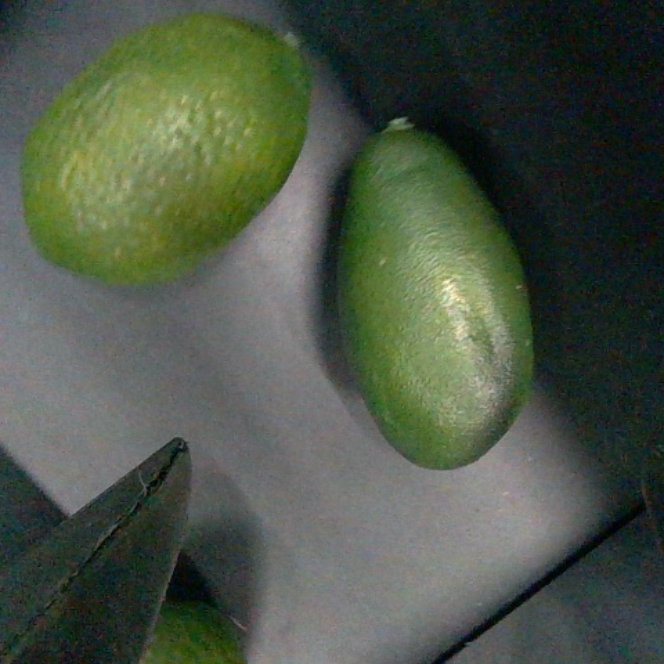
real length of the green oval avocado at (433, 298)	0.098 m
the green oval avocado at (433, 298) est. width	0.051 m
